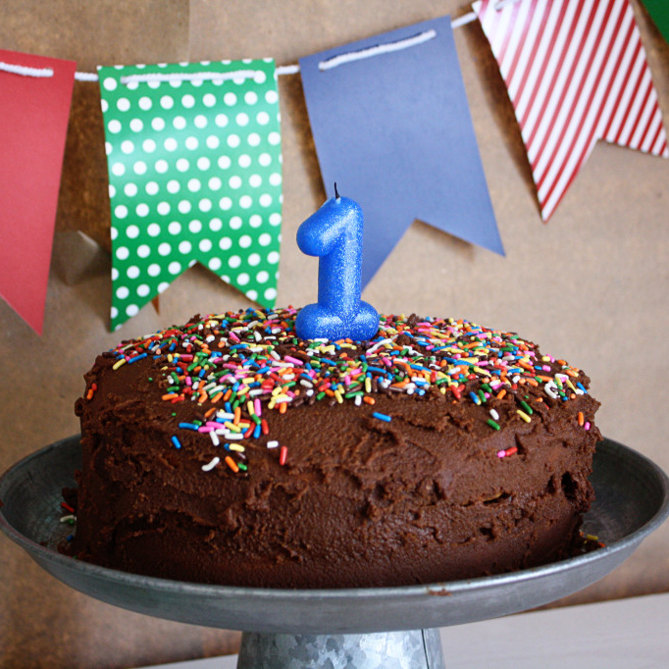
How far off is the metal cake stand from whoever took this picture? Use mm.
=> ~468 mm.
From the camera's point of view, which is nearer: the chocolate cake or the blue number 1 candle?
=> The chocolate cake.
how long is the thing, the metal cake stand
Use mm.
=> ~274 mm.
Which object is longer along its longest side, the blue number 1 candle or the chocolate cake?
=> The chocolate cake.
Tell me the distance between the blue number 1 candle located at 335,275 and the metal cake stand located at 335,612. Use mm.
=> ~179 mm.
